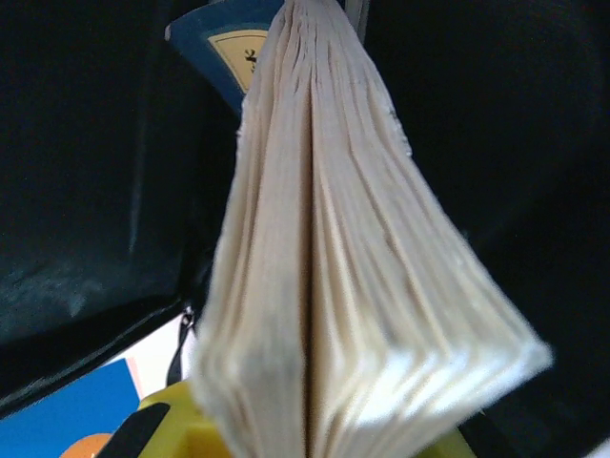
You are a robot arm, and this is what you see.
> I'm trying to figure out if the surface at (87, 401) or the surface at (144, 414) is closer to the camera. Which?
the surface at (144, 414)
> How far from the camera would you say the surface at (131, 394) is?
73 centimeters
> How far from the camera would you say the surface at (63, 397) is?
69 centimeters
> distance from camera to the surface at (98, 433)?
68 centimeters
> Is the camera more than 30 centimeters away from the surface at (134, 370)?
yes
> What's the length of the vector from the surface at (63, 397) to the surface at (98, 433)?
9 centimeters
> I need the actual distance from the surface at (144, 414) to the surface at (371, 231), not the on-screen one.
5 centimeters
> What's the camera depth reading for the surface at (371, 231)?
6 centimeters
